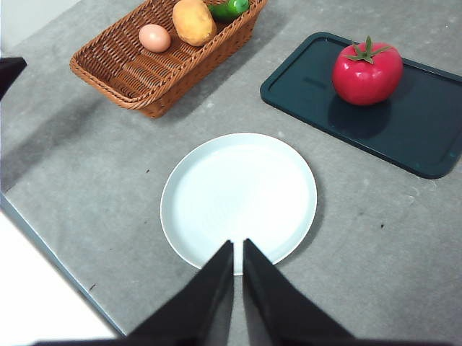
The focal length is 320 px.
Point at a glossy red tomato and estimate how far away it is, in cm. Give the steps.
Position in the image: (368, 71)
Endpoints: (354, 103), (379, 42)
Apparent span = sqrt((379 - 354)**2 + (103 - 42)**2) = 66 px
Real span ~ 7.7 cm
Distance from the camera = focal length * real span / apparent span = 320 * 7.7 / 66 = 37.3 cm
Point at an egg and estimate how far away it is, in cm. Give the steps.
Position in the image: (154, 37)
Endpoints: (138, 38), (170, 38)
Apparent span = 170 - 138 = 32 px
Real span ~ 5.2 cm
Distance from the camera = focal length * real span / apparent span = 320 * 5.2 / 32 = 52.0 cm
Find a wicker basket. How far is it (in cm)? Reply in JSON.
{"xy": [143, 81], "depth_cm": 53.5}
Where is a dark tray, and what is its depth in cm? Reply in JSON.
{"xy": [411, 130], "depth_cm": 40.2}
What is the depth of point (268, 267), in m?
0.098
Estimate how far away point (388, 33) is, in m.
0.503
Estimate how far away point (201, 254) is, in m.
0.366
